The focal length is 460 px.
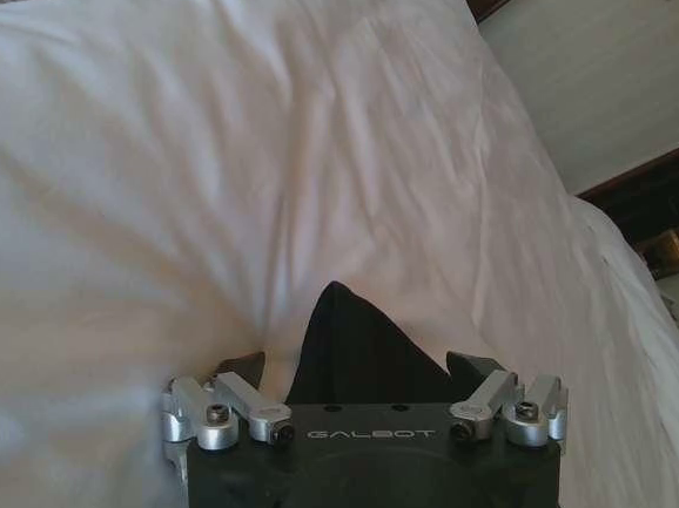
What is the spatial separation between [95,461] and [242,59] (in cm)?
20.6

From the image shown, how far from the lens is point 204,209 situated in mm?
183

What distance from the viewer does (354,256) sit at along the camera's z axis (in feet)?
0.825

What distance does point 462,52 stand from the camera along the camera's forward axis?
801 mm

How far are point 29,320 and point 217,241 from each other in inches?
2.86

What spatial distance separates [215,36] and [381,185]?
145 millimetres

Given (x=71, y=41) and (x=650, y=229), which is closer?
(x=71, y=41)

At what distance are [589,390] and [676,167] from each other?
3.285 metres

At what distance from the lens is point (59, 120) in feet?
0.501

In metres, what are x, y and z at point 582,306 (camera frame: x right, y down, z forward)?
(0.375, 0.082, 0.717)

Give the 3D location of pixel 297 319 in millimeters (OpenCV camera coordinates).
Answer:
(-18, 29, 205)

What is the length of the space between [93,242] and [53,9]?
0.114 meters

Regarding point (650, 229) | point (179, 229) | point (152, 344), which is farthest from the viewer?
point (650, 229)

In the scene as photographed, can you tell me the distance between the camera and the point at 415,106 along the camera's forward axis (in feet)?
1.527

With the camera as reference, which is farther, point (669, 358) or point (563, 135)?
point (563, 135)

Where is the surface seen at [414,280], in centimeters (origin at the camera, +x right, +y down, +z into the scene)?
(4.6, 1.7, 28.9)

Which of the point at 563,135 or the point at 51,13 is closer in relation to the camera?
the point at 51,13

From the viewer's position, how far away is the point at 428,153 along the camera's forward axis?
43.5 cm

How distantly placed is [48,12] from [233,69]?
0.081 m

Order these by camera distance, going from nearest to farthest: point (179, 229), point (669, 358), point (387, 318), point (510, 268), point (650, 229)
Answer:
point (179, 229) → point (387, 318) → point (510, 268) → point (669, 358) → point (650, 229)

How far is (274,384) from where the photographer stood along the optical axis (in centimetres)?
18.5

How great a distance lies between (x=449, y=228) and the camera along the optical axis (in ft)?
1.266

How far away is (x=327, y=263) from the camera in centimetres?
23.1
